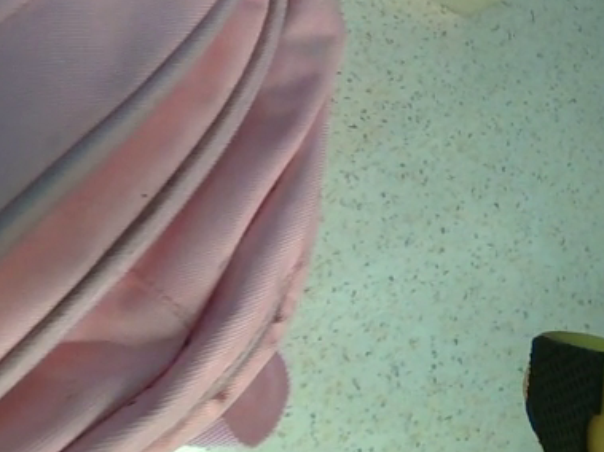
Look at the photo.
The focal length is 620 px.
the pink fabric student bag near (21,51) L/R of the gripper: Left
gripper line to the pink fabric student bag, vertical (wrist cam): 2.7 centimetres up
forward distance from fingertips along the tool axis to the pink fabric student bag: 6.1 centimetres
